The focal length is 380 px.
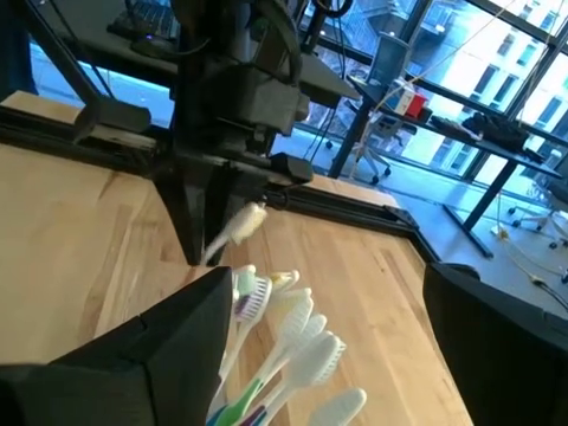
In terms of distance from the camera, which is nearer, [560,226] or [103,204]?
[103,204]

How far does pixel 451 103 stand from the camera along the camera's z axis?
12.386 feet

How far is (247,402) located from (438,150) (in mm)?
4035

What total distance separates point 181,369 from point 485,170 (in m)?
4.462

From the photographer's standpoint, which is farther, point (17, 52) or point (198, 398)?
point (17, 52)

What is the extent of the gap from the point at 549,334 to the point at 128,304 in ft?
1.249

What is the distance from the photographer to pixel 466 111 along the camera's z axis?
381.6 centimetres

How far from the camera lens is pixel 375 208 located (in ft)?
2.456

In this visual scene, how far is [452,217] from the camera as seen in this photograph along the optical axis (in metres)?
3.453

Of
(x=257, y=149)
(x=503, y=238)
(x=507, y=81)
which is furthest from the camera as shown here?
(x=507, y=81)

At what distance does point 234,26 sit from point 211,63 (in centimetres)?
3.0

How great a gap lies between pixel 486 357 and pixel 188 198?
0.221m

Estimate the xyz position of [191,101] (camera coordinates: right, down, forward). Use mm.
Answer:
(-64, -78, 269)

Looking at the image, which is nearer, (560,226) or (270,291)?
(270,291)

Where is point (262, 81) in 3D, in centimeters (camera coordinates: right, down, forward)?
(-1.4, -8.3, 24.2)

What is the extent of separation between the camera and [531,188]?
3.900m

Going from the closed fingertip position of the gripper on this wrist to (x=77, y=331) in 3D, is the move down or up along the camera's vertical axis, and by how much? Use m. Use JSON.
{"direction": "down", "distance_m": 0.085}

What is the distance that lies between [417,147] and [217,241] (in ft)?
12.572

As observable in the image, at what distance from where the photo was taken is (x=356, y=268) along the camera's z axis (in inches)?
22.97

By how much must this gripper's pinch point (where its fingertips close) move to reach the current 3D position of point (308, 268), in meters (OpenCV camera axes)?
(0.020, 0.059, 0.429)

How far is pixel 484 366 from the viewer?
7.7 cm

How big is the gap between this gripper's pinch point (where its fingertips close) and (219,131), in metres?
0.190

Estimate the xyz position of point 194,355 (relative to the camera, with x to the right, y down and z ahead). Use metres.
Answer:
(-0.018, 0.028, 0.077)

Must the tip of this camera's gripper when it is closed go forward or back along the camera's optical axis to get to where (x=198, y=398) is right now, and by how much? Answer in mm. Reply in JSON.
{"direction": "back", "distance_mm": 30}

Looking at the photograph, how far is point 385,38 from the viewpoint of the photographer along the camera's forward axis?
3.089 m

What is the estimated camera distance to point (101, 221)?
464 millimetres

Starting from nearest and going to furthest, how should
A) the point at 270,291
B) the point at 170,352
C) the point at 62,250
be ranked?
the point at 170,352 < the point at 270,291 < the point at 62,250
